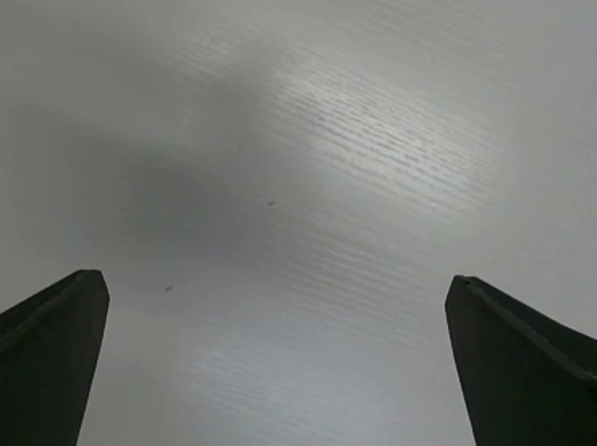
1. what's the real distance point (439, 172) to point (583, 260)
Tell me briefly.
Estimated: 9.3 cm.
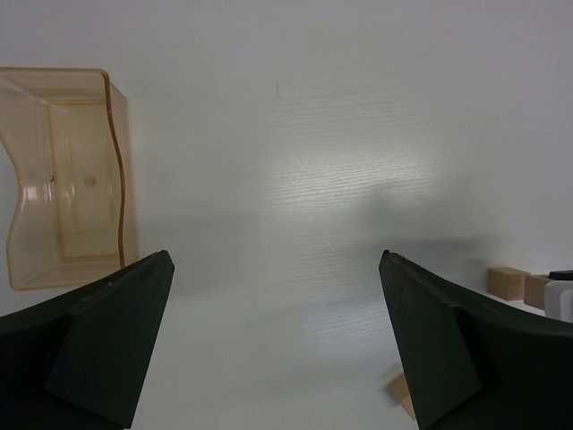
2. what's the real distance point (556, 305) to point (32, 112)
Tell me briefly.
Estimated: 40.0 cm.
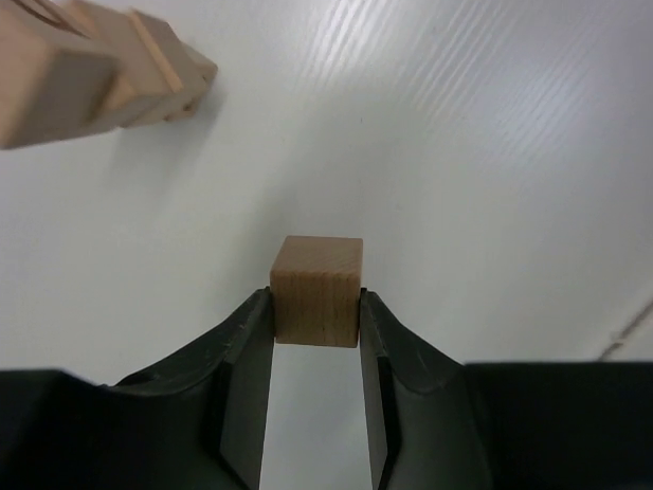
3. what's the real distance point (268, 127) to point (13, 187)
Tell me briefly.
Estimated: 14.5 cm.
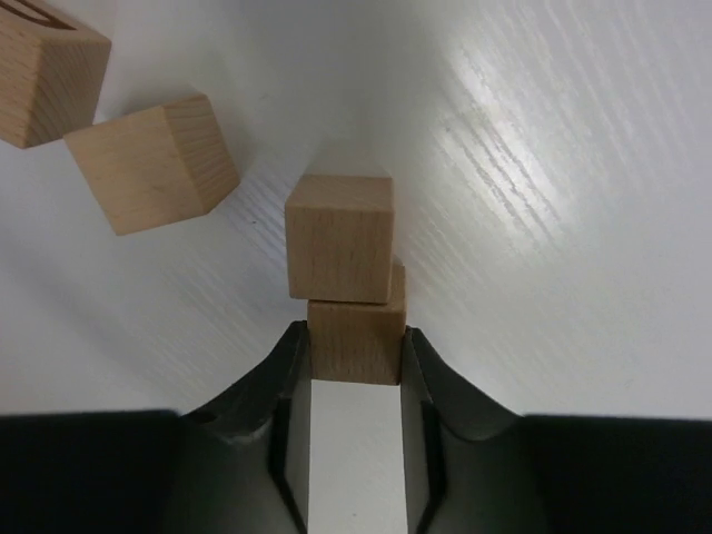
4. what's the real distance point (603, 110) to point (81, 76)
Tell me briefly.
Estimated: 15.0 cm.
